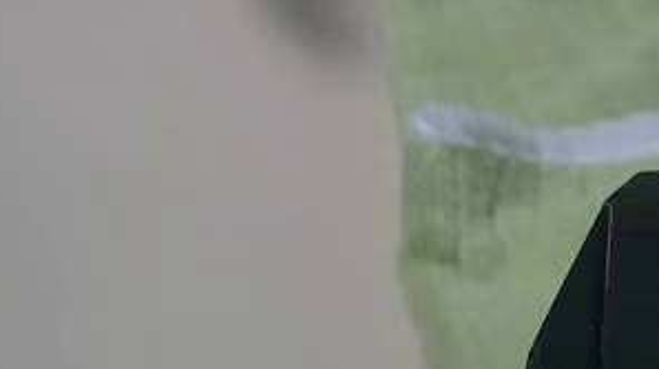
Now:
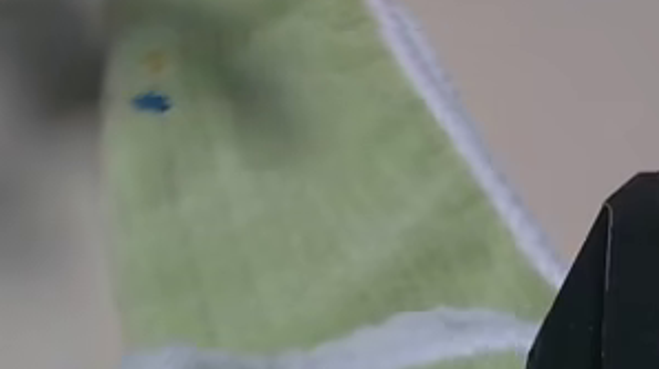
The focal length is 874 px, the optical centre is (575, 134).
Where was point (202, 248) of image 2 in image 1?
[463, 42]
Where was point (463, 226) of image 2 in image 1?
out of view
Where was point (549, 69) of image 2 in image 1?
out of view
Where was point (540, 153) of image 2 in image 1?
out of view
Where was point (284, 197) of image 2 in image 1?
[532, 10]
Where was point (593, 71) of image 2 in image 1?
out of view
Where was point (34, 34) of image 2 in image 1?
out of view
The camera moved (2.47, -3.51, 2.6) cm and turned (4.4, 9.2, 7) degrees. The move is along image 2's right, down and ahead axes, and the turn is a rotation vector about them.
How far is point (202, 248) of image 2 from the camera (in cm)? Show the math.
Match in image 1: (463, 42)
Lens distortion: small
With the camera's turn undone = (463, 42) rotated by (-4.4, -9.2, -7) degrees = (311, 131)
Disparity in y = 131 - 248 = -117 px
Pixels from centre = 131 - 134 = -3 px
Depth = (focal length · move down - pixels from centre · move ahead) / disparity = (874 · (-3.51) - (-3) · 2.6) / (-117) = (-3067.74 - (-7.8)) / (-117) = -3059.94 / (-117) = 26.2 cm
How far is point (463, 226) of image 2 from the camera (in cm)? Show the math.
Match in image 1: out of view, so can't triangulate
Depth by eye ≈ 27.1 cm
